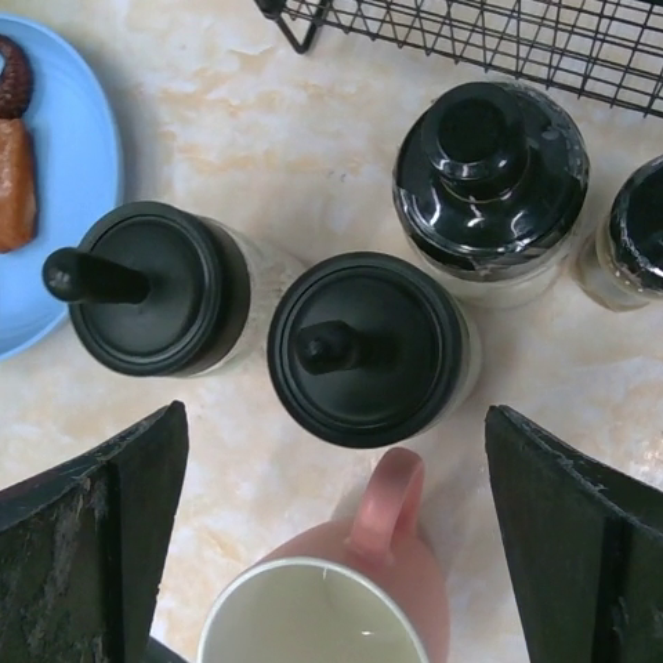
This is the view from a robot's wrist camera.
Operator: Answer false or true: the black-lidded jar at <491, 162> is to the right of the black cap at <361, 297>.
Robot: true
Operator: If the image is turned a quarter turn clockwise, does the black-lidded jar end up lower or higher than the pink mug?
Robot: lower
Operator: First claim: the black-lidded jar is nearer the camera than the pink mug. Second claim: the pink mug is nearer the camera than the black-lidded jar. Which is true, the first claim or the second claim?
Robot: the first claim
Operator: Which side of the photo, top or bottom, should a crop start from so that the pink mug disappears before the black cap at <361, 297>?
Robot: bottom
